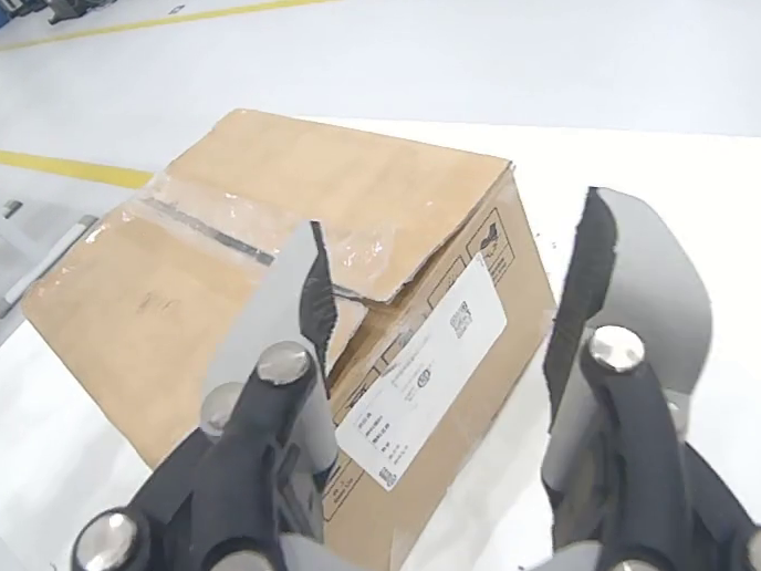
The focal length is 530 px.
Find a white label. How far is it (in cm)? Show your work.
Position in the image: (428, 367)
Opposite edges: (359, 465), (495, 289)
Size in pixels = sqrt((495 - 359)^2 + (465 - 289)^2) = 222 px
Actual size: about 12.9 cm
Depth = focal length * actual size / size in pixels = 530 * 12.9 / 222 = 30.8 cm
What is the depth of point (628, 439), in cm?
7.4
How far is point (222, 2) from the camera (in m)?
3.38
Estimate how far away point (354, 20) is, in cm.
251.3
